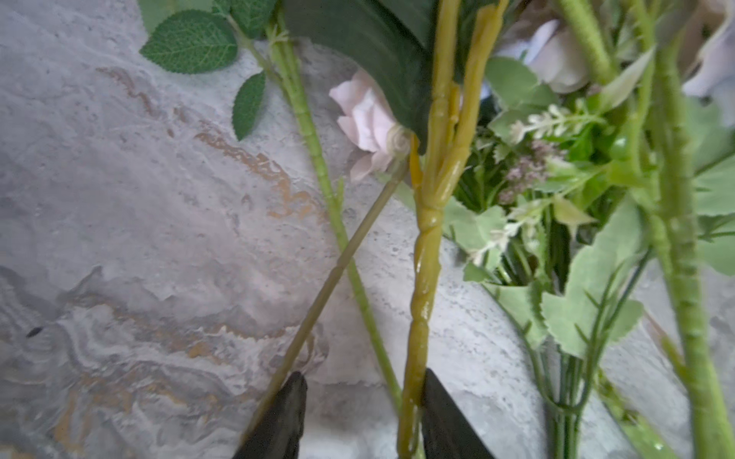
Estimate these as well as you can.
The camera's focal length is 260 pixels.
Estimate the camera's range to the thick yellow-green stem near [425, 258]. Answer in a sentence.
The depth of the thick yellow-green stem near [425, 258] is 8.0 centimetres.
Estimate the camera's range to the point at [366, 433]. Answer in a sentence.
The depth of the point at [366, 433] is 10.9 centimetres.
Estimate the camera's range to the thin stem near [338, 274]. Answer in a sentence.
The depth of the thin stem near [338, 274] is 11.9 centimetres.
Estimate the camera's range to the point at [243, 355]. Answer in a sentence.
The depth of the point at [243, 355] is 10.7 centimetres.
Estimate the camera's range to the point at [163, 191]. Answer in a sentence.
The depth of the point at [163, 191] is 11.5 centimetres.
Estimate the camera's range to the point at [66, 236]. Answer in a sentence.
The depth of the point at [66, 236] is 10.6 centimetres.
